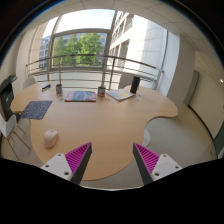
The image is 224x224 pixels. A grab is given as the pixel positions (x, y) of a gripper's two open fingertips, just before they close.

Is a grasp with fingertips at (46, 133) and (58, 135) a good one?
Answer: Yes

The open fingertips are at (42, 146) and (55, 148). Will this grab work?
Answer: No

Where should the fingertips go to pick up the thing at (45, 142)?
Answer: [[43, 141], [56, 142]]

